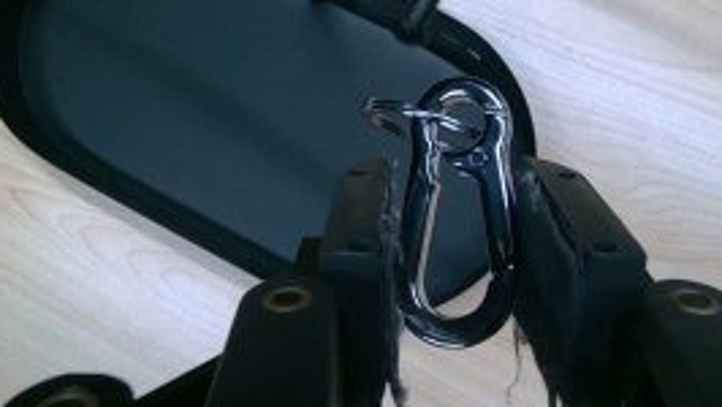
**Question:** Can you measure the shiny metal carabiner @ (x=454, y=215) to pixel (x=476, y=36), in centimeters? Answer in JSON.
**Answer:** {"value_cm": 9}

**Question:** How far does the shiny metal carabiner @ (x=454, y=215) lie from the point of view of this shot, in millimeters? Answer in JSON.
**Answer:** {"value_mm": 301}

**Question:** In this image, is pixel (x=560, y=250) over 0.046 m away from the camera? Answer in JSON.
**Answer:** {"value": true}

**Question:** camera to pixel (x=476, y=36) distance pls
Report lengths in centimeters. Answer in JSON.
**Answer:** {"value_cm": 28}

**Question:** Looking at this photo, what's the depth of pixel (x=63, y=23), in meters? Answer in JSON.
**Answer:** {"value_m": 0.33}

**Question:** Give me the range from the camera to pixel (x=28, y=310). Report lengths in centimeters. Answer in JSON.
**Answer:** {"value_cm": 33}

